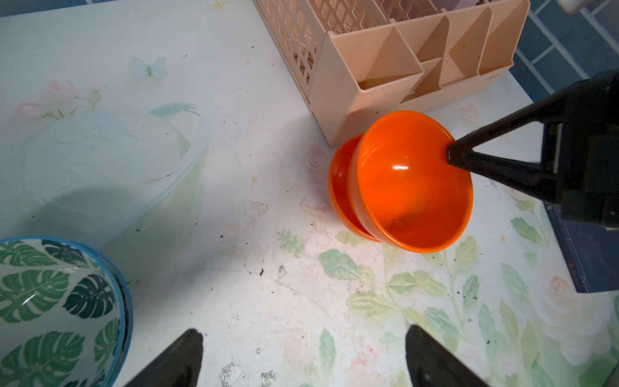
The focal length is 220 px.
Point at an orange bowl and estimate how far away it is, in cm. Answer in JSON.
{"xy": [411, 194], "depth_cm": 21.8}
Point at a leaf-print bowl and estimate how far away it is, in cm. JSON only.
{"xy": [65, 300], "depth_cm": 17.7}
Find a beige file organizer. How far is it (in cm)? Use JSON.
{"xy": [370, 65], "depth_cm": 25.3}
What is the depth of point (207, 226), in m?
0.232
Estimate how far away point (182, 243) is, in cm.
22.2
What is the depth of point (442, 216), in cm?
19.9
